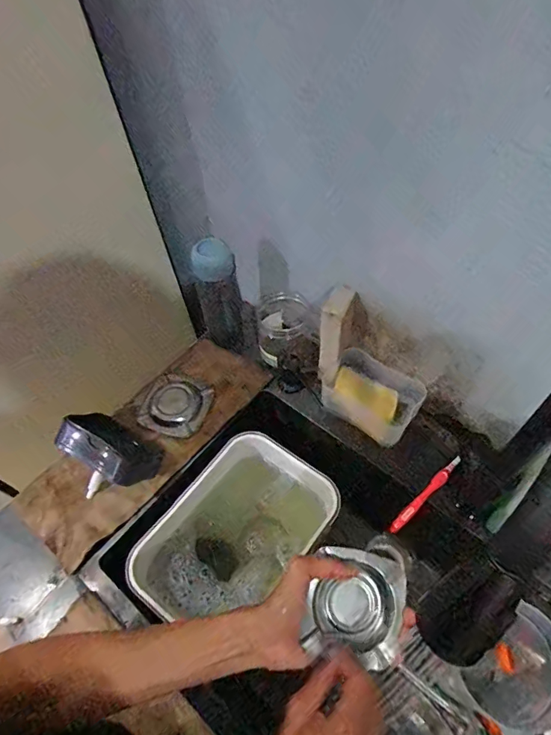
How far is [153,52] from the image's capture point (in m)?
0.402

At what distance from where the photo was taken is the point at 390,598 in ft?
1.536

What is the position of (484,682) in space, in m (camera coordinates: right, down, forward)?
(0.308, 0.464, 0.649)

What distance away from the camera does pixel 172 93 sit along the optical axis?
1.513 feet

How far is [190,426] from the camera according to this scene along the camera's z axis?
2.307ft

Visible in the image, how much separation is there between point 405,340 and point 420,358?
36 mm

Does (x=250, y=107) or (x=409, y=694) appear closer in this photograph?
(x=250, y=107)

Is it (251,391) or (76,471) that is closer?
(76,471)

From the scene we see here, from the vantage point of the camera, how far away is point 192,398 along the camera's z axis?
0.722 meters

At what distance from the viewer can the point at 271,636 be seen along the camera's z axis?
438 mm

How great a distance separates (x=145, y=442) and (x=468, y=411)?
1.612 ft

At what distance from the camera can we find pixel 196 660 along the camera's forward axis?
1.387 ft

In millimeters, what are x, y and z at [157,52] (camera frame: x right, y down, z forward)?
(-108, -291, 406)

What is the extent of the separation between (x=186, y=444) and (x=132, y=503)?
0.116 meters

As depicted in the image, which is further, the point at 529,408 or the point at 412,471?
the point at 412,471

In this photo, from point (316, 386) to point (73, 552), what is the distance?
436 millimetres

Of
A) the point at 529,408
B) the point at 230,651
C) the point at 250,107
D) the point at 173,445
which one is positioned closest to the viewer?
the point at 230,651

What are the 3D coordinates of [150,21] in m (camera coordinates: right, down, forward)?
(-0.105, -0.290, 0.369)

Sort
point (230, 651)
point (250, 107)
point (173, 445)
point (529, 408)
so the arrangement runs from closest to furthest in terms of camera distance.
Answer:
point (230, 651) < point (250, 107) < point (529, 408) < point (173, 445)

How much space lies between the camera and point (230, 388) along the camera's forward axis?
2.418 ft

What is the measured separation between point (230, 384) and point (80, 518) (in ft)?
0.975

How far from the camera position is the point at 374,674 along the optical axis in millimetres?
444

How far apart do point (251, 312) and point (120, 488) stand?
1.168 feet
